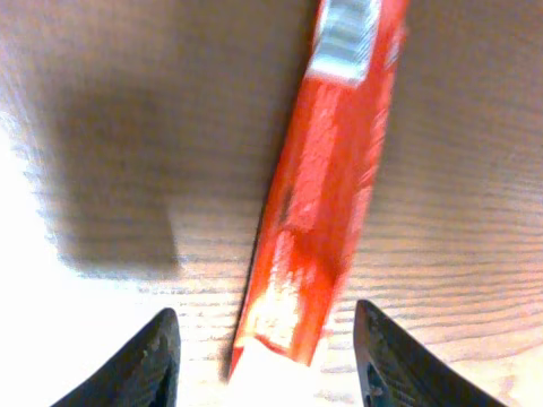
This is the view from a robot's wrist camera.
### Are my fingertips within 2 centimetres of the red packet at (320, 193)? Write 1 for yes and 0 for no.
0

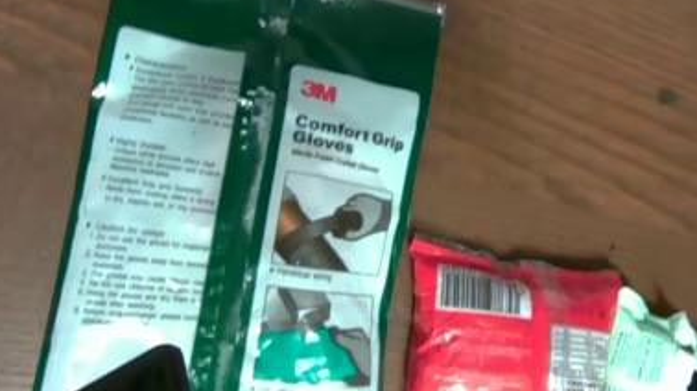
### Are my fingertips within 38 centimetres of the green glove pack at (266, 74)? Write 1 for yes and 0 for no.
1

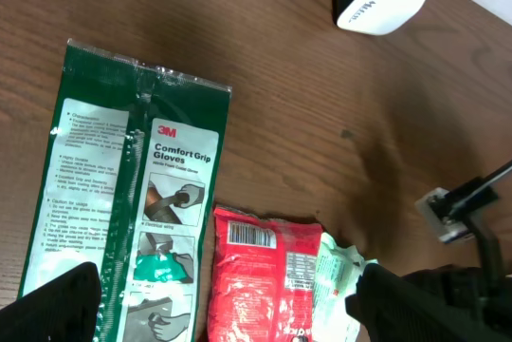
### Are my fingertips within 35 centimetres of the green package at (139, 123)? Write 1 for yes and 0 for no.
1

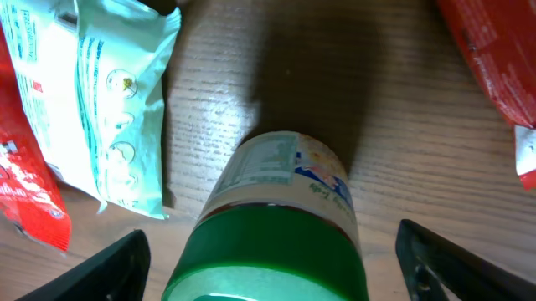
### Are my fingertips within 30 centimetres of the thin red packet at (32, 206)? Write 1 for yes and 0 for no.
1

